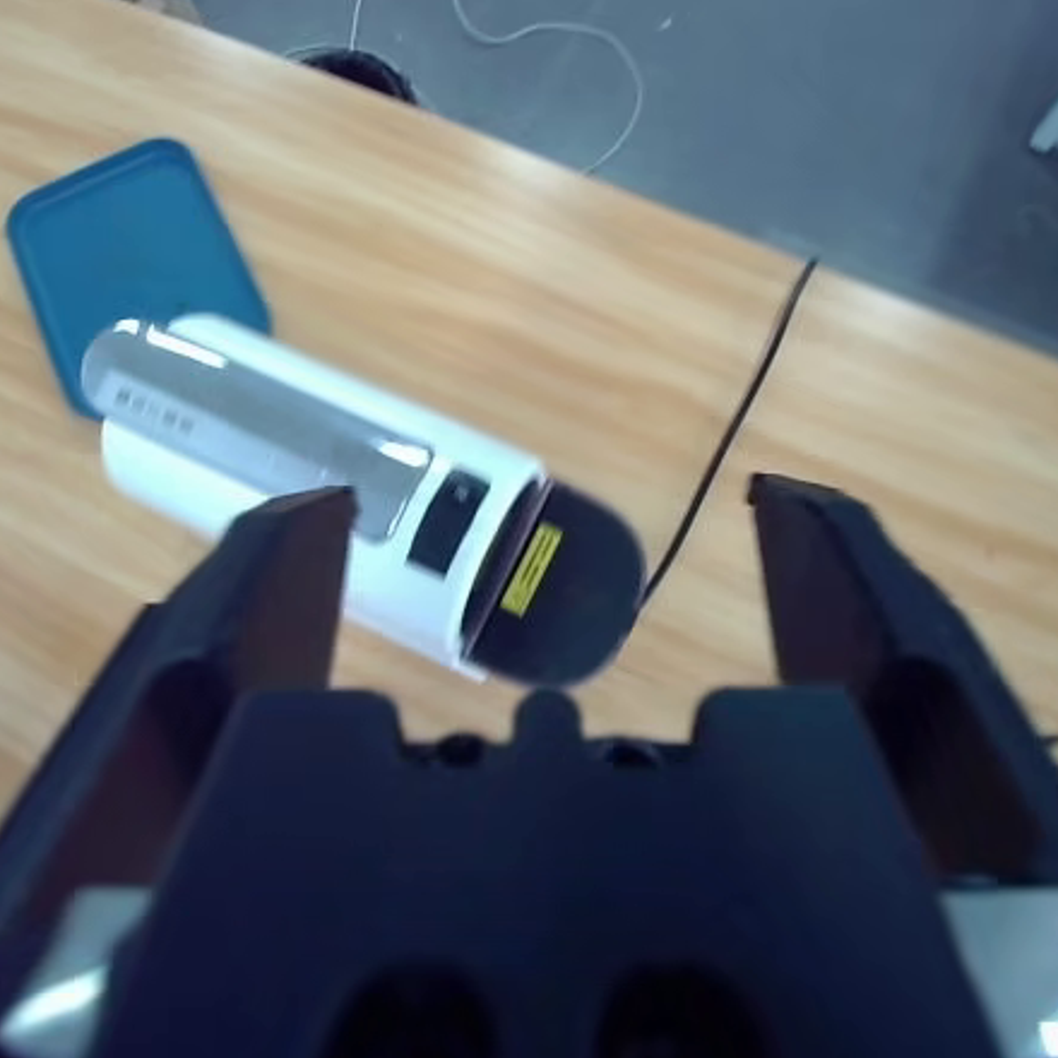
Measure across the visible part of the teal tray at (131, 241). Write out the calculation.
Actual size ≈ 17.2 cm
Opposite edges: (36, 319), (227, 223)
Size in pixels = √((227 - 36)² + (319 - 223)²) = 214 px
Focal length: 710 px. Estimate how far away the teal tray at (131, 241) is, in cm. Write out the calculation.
Depth = focal length × actual size / size in pixels = 710 × 17.2 / 214 = 57.1 cm
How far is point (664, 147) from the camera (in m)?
1.522
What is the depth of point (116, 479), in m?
0.347
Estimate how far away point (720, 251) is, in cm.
59.8
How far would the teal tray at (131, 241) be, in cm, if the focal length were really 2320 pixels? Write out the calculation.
Depth = focal length × actual size / size in pixels = 2320 × 17.2 / 214 = 186.5 cm
